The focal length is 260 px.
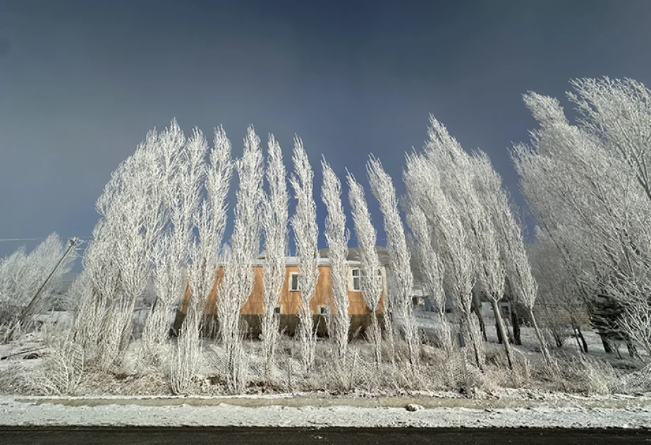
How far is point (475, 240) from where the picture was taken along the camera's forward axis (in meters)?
11.8

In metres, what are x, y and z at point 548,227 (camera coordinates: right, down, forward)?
(11.79, 0.28, 14.02)

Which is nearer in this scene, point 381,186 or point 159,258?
point 159,258

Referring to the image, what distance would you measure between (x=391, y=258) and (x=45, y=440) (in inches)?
415

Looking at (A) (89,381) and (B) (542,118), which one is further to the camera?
(B) (542,118)

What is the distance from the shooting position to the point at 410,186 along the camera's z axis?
1485 cm

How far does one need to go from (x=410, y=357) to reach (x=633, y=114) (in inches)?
398

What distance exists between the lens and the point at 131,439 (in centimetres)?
447

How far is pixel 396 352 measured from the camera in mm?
10148

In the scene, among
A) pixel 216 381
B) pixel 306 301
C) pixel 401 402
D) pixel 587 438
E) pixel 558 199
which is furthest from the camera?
pixel 558 199

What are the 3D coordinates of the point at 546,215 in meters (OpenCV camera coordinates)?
(11.79, -0.40, 14.15)

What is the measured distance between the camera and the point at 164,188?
11.7 meters

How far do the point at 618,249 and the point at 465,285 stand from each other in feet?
15.3

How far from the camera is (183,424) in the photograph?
5.20m

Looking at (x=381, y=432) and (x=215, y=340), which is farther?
(x=215, y=340)

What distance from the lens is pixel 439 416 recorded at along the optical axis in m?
5.82

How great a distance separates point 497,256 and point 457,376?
552cm

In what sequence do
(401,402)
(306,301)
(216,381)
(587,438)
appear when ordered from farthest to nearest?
(306,301) → (216,381) → (401,402) → (587,438)

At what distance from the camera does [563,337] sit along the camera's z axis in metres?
13.3

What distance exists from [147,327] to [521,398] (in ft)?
37.9

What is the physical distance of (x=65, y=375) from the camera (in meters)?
7.10

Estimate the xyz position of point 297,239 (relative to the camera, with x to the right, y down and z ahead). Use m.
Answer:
(-1.14, 0.67, 10.68)

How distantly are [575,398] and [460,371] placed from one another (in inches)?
105
